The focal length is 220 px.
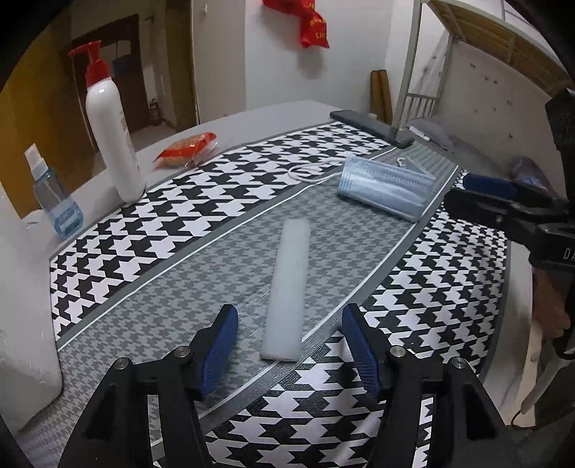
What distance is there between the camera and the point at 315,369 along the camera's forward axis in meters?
0.115

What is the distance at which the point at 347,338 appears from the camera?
0.109 metres

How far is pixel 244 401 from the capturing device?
0.332 ft

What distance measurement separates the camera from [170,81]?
1.656 metres

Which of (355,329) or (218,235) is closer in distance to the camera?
(355,329)

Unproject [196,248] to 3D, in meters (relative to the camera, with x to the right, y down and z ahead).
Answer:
(-0.075, -0.002, 0.167)

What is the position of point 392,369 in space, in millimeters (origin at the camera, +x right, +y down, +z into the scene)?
(39, 45, 68)

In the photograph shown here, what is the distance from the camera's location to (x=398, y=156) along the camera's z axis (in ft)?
0.962

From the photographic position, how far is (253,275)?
0.154 meters

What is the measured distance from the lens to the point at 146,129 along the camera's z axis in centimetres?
246.5

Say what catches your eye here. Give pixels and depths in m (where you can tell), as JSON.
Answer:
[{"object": "long white foam strip", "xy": [289, 289], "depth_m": 0.138}, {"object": "red snack packet", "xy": [188, 149], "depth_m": 0.236}, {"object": "black phone", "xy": [372, 127], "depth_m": 0.335}, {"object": "white pump bottle", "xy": [113, 136]}, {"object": "table cloth", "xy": [424, 309], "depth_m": 0.139}, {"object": "small blue spray bottle", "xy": [54, 201]}]

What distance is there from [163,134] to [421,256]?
10.219ft

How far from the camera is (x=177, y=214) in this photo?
0.192 metres

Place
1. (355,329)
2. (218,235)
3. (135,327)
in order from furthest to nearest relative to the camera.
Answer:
(218,235) > (135,327) > (355,329)

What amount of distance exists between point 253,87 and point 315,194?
1.222 m

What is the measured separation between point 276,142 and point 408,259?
235 millimetres

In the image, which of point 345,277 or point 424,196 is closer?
point 345,277

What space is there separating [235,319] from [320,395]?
6.5 centimetres
